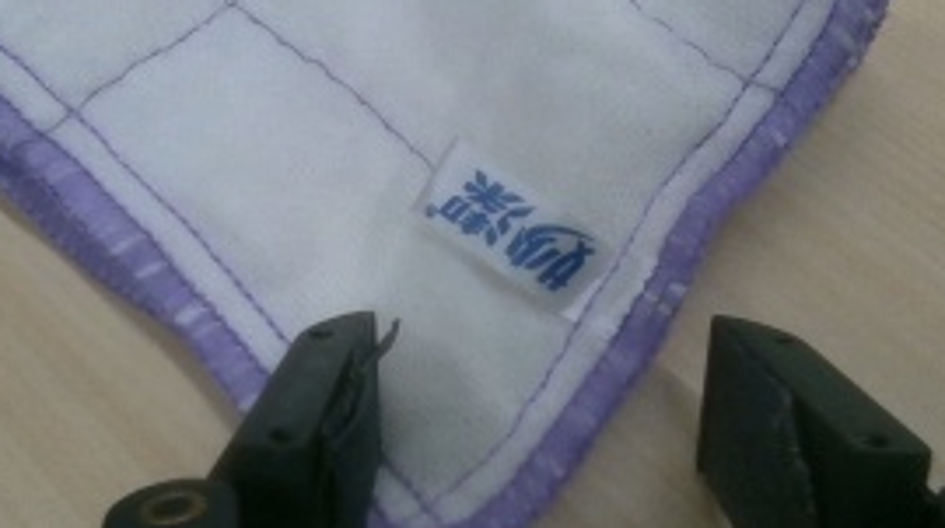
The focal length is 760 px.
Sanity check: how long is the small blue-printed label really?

Maybe 2.7 cm.

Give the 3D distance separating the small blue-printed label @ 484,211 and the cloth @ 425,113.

It's about 2.5 cm.

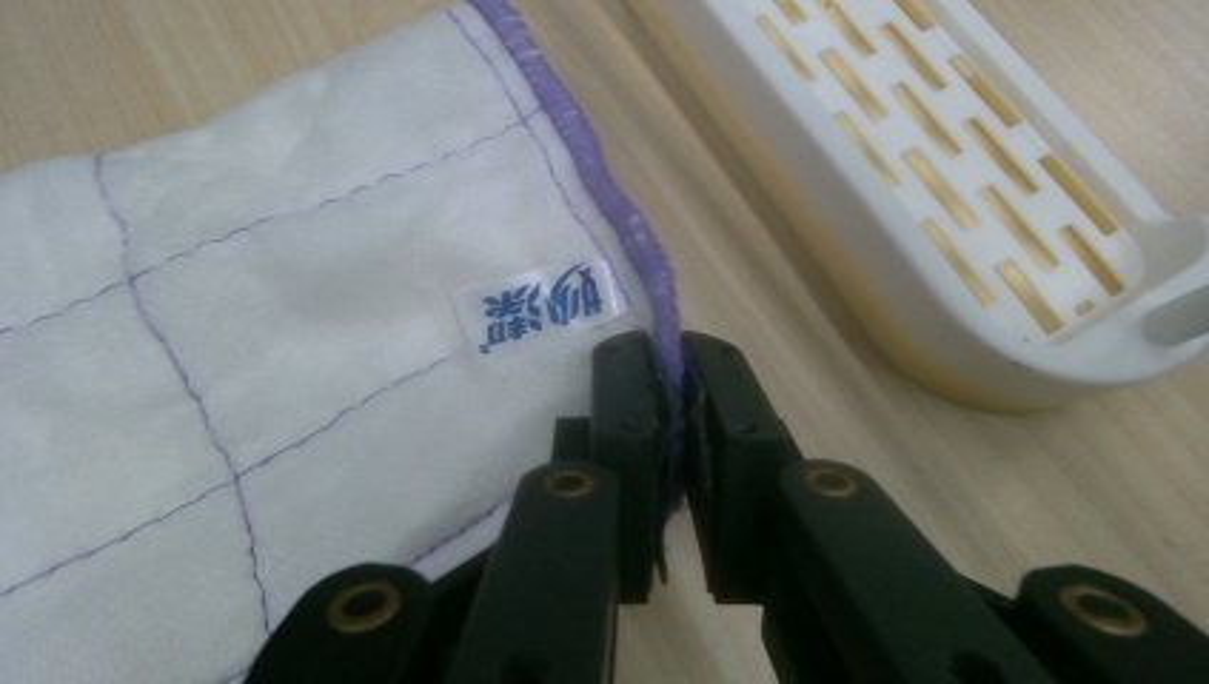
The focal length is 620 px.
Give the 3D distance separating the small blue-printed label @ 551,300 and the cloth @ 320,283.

It's about 4.3 cm.

